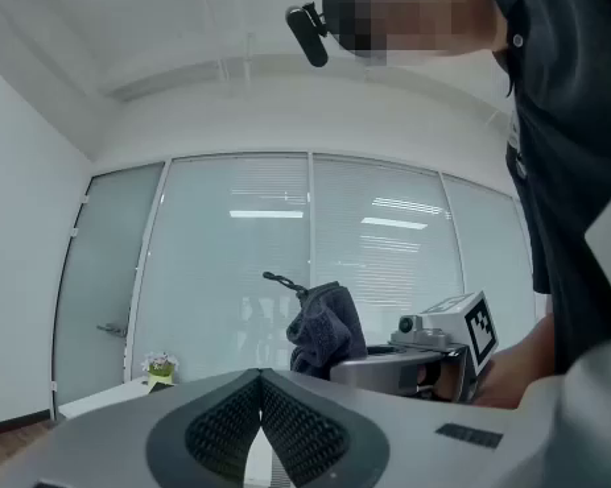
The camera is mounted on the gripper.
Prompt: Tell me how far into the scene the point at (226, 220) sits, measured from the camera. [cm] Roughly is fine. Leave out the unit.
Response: 122

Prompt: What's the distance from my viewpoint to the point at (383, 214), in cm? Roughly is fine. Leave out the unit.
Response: 134

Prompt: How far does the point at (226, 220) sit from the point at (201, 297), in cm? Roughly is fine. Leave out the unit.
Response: 52

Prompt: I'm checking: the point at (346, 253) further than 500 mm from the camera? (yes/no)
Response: Yes.

